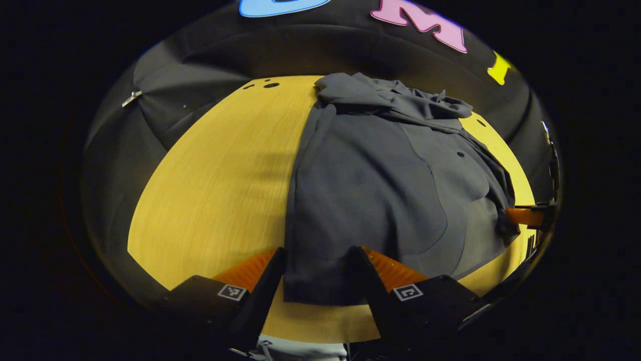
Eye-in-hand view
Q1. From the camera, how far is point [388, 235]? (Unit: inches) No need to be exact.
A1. 6 inches

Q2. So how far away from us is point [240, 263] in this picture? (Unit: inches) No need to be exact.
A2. 4 inches

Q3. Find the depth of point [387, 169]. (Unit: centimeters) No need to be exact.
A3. 20 centimeters

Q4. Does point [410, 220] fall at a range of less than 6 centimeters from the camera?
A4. no

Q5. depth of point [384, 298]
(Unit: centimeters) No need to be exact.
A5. 6 centimeters

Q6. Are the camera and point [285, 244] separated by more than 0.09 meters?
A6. yes

